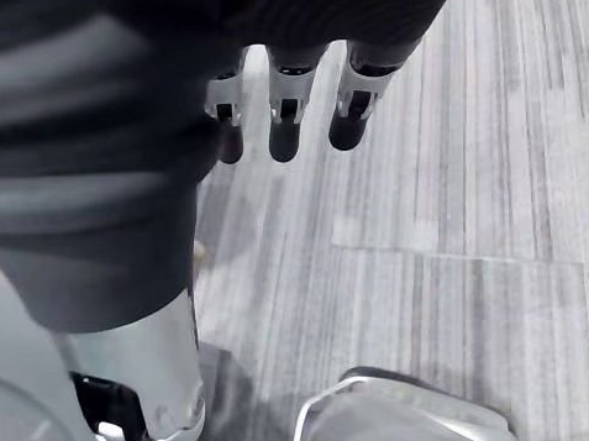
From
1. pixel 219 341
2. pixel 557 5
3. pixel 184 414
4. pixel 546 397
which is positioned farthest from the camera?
pixel 557 5

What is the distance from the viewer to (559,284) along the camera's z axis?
1.681 ft

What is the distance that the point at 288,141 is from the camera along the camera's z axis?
0.554 feet

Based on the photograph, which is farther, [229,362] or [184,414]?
[229,362]

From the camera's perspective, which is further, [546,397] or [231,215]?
[231,215]

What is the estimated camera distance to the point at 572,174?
1.866ft

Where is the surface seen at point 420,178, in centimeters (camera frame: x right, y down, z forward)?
(18.9, -6.4, 60.5)

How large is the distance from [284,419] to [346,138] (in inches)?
17.22

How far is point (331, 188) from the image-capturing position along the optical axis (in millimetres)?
624

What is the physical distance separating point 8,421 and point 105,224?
0.25 metres

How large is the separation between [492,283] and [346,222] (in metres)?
0.20

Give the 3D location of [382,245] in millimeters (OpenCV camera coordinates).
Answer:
(127, 36, 569)

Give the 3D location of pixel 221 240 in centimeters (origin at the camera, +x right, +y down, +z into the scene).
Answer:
(-12.3, 3.3, 61.9)

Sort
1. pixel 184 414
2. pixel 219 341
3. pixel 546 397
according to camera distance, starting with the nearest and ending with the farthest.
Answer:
1. pixel 184 414
2. pixel 546 397
3. pixel 219 341

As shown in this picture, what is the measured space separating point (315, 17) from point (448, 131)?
2.049 feet

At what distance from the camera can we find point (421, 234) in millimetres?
568

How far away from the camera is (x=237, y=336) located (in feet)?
1.79

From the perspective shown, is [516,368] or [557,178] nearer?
[516,368]

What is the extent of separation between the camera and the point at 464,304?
51.8 centimetres

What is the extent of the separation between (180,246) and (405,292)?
0.52 metres

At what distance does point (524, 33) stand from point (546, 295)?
443 mm

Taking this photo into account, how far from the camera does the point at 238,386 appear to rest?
1.695 ft

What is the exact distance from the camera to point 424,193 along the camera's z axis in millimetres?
593
